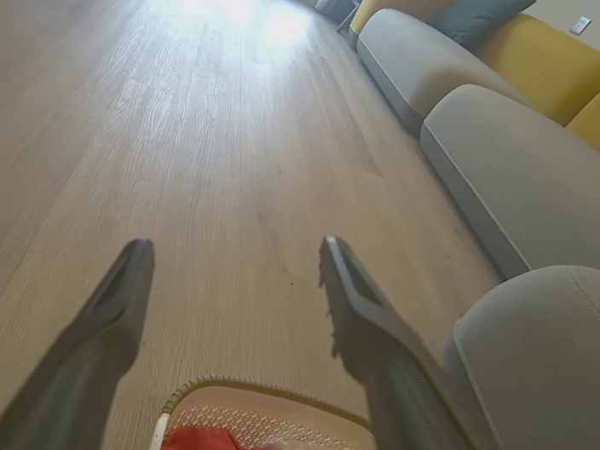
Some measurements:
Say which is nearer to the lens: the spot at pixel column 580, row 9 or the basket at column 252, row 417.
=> The basket at column 252, row 417.
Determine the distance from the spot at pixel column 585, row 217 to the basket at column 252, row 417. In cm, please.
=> 101.3cm.
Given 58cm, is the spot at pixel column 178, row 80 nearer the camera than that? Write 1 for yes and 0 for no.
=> 0
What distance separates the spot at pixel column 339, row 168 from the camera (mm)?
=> 1394mm.
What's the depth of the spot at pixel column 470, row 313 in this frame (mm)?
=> 805mm.
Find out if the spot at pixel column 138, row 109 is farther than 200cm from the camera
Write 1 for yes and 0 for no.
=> 0
